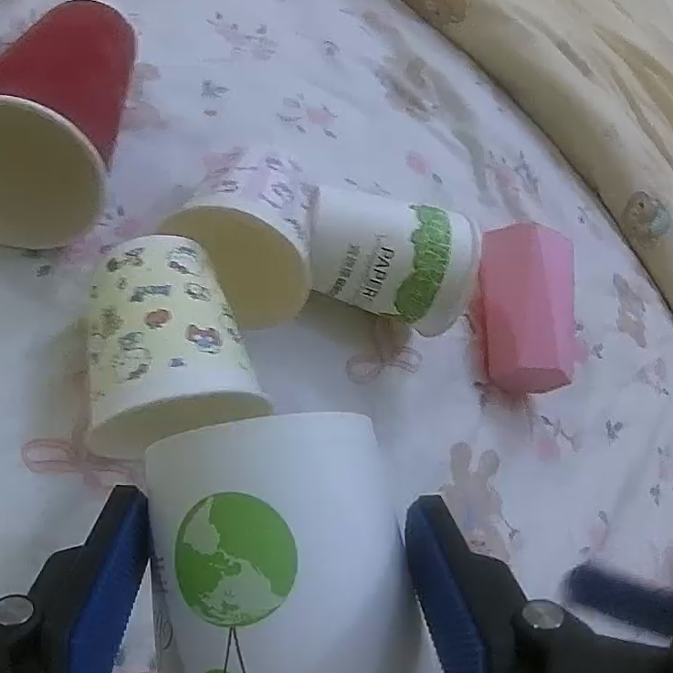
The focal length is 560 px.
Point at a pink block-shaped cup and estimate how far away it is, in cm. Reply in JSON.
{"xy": [529, 317], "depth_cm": 30.8}
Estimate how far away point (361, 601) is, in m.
0.10
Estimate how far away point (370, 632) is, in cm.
9.4
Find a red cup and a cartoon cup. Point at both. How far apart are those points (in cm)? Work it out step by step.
Red cup: pixel (16, 161), depth: about 19.6 cm
Cartoon cup: pixel (163, 341), depth: about 18.5 cm
Gap across the image: about 9.8 cm
Depth gap = 19.6 - 18.5 = 1.1 cm
Total distance = sqrt(gap across the image^2 + depth gap^2) = sqrt(9.8^2 + 1.1^2) = 9.9 cm
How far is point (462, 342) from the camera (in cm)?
32.8
